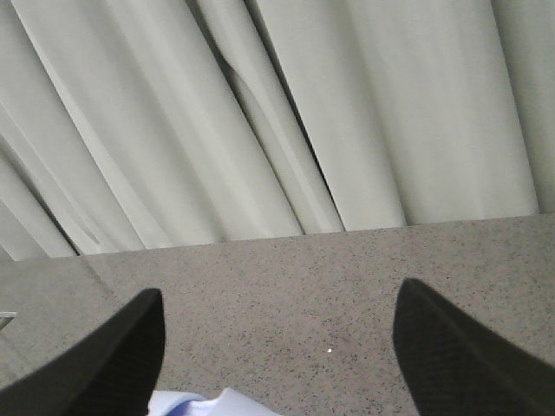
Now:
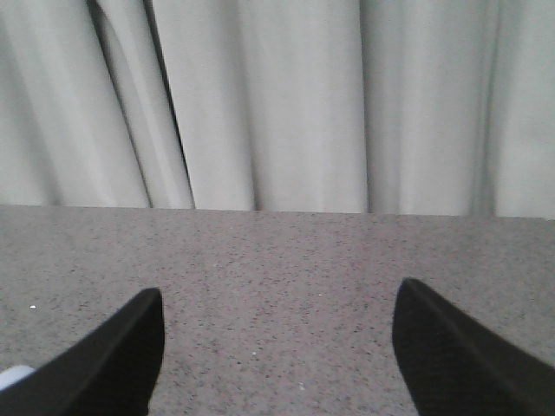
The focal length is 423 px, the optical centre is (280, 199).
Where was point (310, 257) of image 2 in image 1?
[482, 275]
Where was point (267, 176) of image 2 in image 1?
[415, 189]
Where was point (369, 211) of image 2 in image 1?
[542, 211]
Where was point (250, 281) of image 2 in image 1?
hidden
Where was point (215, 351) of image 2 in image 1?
[402, 388]
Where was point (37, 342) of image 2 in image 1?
[240, 379]
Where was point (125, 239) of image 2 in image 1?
[289, 270]
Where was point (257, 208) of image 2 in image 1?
[409, 222]
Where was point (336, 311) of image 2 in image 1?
[527, 339]
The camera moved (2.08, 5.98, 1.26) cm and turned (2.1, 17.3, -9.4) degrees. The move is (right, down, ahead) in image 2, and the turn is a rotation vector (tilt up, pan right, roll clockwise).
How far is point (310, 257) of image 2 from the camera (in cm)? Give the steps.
Match in image 1: (482, 275)
Lens distortion: small
Corrected for the turn = (482, 275) rotated by (-2.1, -17.3, 9.4) degrees = (328, 304)
Parallax in y = 304 - 257 = 47 px
Pixels from centre = 304 - 199 = 105 px
Depth = (focal length · move down - pixels from centre · move ahead) / parallax = (423 · 5.98 - 105 · 1.26) / 47 = (2529.54 - 132.3) / 47 = 2397.24 / 47 = 51.0 cm
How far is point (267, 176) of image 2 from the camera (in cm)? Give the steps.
Match in image 1: (415, 189)
Lens distortion: small
Corrected for the turn = (415, 189) rotated by (-2.1, -17.3, 9.4) degrees = (282, 216)
Parallax in y = 216 - 176 = 40 px
Pixels from centre = 216 - 199 = 17 px
Depth = (focal length · move down - pixels from centre · move ahead) / parallax = (423 · 5.98 - 17 · 1.26) / 40 = (2529.54 - 21.42) / 40 = 2508.12 / 40 = 62.7 cm
